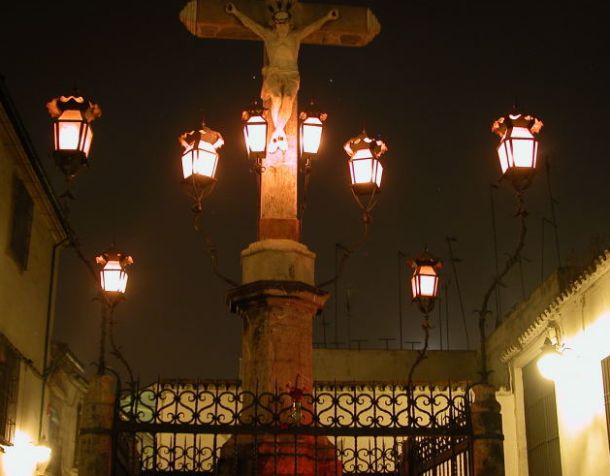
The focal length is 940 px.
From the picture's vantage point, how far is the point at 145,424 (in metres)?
7.87

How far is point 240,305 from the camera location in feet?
31.9

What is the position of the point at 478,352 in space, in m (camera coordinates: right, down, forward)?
(4.81, 3.17, 26.12)

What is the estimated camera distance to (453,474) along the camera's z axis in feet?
27.4

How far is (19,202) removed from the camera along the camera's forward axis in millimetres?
15894

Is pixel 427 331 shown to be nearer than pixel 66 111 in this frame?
No

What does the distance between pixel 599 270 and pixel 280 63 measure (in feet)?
21.2

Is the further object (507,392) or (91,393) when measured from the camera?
(507,392)

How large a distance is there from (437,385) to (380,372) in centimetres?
592

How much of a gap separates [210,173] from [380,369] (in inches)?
728

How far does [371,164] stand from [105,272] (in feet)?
13.7

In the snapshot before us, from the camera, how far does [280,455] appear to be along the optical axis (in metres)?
8.63

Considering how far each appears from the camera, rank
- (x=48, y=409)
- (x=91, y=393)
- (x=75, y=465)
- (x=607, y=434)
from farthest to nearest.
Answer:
(x=75, y=465) > (x=48, y=409) > (x=607, y=434) > (x=91, y=393)

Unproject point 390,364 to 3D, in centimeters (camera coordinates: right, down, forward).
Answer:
(248, 369, 2732)

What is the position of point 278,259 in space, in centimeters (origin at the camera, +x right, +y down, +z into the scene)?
(-27, 22, 980)

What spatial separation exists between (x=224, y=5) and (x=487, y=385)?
18.9ft

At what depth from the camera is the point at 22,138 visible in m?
14.9

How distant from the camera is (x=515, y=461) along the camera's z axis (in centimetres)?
1984

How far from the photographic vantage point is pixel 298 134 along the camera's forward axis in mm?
10860

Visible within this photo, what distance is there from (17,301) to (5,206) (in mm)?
1860

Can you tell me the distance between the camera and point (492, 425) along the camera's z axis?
7952 millimetres

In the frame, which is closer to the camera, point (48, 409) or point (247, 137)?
point (247, 137)

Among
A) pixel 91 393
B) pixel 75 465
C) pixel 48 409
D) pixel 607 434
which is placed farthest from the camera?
pixel 75 465
